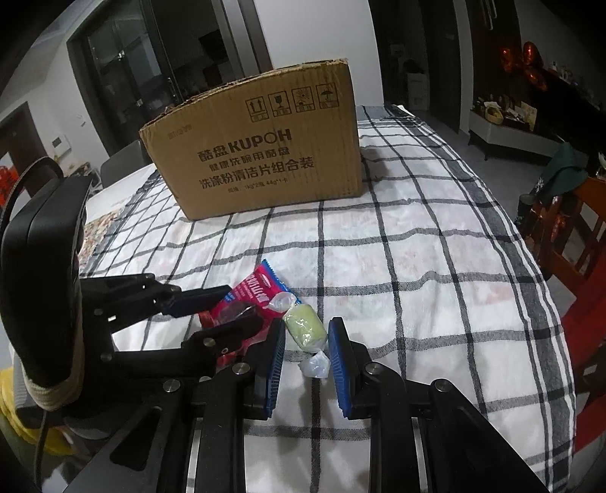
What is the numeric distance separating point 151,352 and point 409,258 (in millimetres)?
199

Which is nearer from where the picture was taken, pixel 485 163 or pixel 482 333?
pixel 482 333

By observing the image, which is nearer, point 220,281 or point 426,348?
point 426,348

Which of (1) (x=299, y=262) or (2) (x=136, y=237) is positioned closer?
(1) (x=299, y=262)

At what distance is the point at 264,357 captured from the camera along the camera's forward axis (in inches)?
3.44

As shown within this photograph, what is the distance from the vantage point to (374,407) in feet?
0.215

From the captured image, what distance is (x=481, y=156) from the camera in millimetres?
1583

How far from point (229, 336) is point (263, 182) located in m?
0.174

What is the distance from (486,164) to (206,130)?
2.263 m

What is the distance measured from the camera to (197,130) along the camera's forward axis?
0.626 ft

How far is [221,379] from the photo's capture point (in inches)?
2.84

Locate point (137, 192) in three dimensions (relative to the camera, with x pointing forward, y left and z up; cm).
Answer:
(48.5, 45.2, 18.5)

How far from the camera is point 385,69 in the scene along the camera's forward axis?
2.235m

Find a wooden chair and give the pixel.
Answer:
(568,227)

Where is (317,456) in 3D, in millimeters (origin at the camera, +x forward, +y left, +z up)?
(107, -7, -120)

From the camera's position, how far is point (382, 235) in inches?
8.36

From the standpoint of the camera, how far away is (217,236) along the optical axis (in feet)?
0.866

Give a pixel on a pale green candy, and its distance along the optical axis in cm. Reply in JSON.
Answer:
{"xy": [305, 328], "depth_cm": 12.1}

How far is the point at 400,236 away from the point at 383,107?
0.499m
